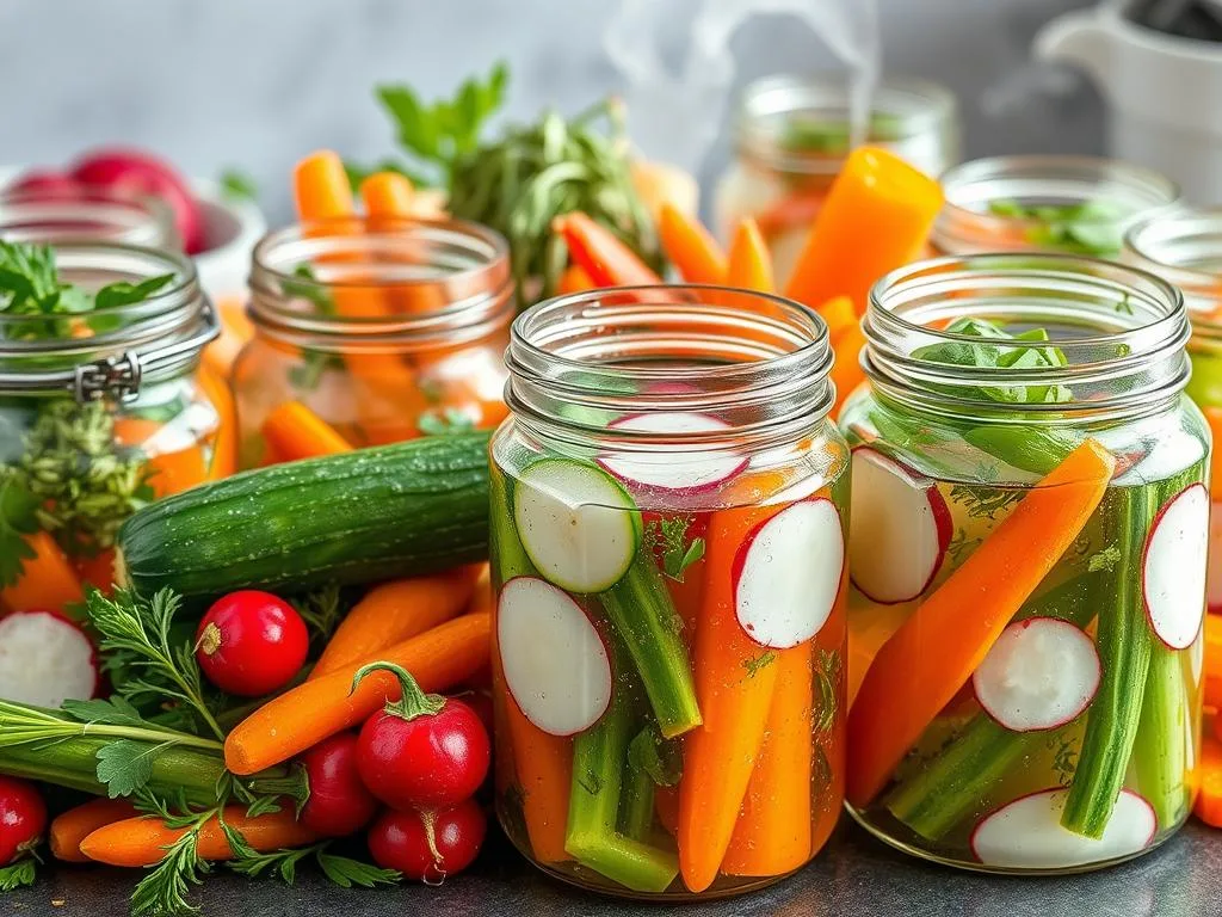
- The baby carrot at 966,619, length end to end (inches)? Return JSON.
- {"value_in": 3.7}
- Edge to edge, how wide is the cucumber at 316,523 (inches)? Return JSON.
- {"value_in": 1.2}
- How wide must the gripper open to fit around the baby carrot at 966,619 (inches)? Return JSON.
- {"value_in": 0.6}
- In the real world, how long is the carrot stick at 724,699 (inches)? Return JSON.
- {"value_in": 3.5}
